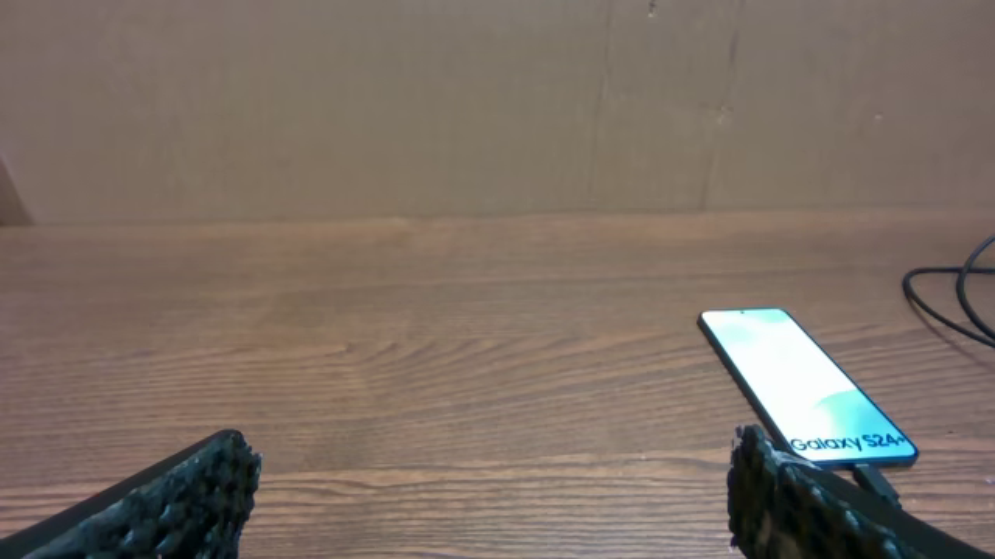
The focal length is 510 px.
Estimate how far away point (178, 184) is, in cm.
58.7
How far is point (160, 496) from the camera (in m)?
0.071
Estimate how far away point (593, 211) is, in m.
0.632
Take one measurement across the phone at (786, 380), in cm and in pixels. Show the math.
Actual size ≈ 15.4 cm
Opposite edges: (719, 310), (865, 462)
Size in pixels = sqrt((865 - 719)^2 + (462 - 310)^2) = 211 px
